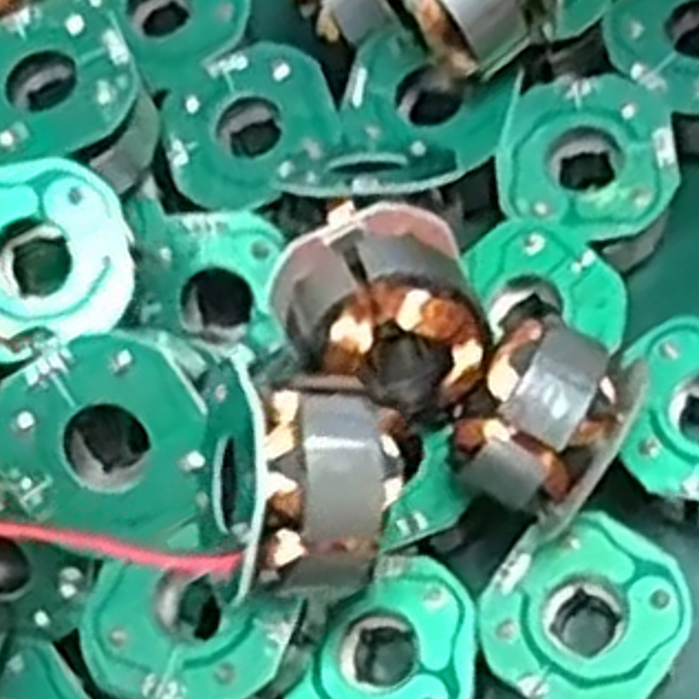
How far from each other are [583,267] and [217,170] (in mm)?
67

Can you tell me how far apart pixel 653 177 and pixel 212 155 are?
0.077 meters

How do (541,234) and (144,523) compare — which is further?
(541,234)

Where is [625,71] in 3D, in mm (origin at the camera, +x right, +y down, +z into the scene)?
(48, -48, 252)

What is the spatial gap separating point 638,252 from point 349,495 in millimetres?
99

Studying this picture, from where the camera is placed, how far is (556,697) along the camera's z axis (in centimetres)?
21.2

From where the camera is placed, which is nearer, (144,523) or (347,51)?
(144,523)

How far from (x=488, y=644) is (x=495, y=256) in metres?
0.065

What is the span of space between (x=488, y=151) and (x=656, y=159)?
2.9 centimetres

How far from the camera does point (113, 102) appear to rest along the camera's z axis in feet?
0.795

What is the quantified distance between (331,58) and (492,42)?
0.122ft

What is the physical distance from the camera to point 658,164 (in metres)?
0.243

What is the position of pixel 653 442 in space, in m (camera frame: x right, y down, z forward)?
(0.048, 0.015, 0.225)

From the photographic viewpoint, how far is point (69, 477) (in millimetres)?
212

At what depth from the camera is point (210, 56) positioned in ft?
0.878

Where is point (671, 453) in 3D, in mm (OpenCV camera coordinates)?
(51, 16, 224)

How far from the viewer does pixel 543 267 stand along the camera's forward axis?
0.240m

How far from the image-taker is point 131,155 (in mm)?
256

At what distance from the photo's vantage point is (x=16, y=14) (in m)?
0.254

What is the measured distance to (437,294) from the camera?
0.683 ft
